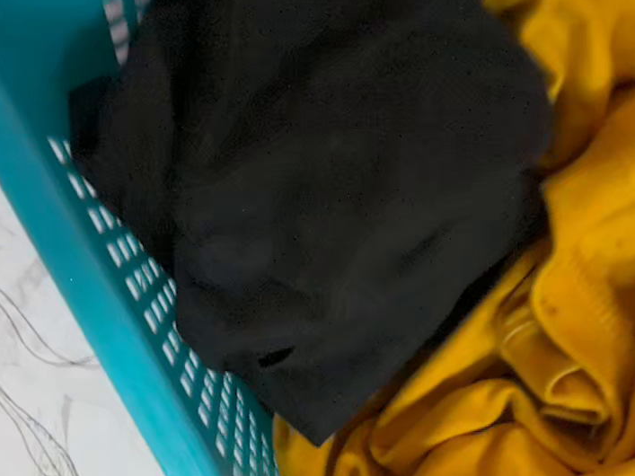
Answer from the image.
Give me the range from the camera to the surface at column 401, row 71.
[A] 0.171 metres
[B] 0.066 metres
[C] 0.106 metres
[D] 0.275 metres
A
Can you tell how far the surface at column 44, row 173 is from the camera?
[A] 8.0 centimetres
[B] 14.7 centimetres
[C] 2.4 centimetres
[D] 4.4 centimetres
B
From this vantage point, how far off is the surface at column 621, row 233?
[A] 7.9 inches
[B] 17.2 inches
A
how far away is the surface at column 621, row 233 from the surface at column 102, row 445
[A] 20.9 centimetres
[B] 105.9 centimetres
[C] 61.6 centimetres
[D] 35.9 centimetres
A
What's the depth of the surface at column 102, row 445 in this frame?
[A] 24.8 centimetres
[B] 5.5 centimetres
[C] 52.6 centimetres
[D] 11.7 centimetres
A
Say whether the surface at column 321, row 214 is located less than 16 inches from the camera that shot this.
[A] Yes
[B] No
A
